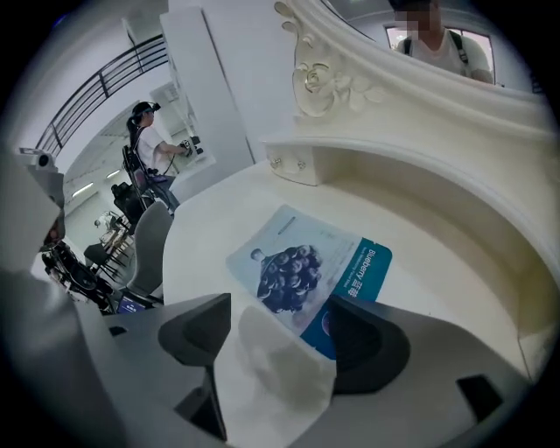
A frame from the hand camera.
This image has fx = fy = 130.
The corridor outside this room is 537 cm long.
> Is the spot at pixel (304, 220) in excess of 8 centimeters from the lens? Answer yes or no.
yes
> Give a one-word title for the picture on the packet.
Blueberries
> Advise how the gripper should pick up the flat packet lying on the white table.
Pinch it gently by one edge, sliding it to the table's rim first if it lies too flat to grasp.
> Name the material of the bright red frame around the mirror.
The mirror's frame is cream-white, not red; its material isn't certain.
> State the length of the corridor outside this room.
The corridor outside this room is 537 cm long.
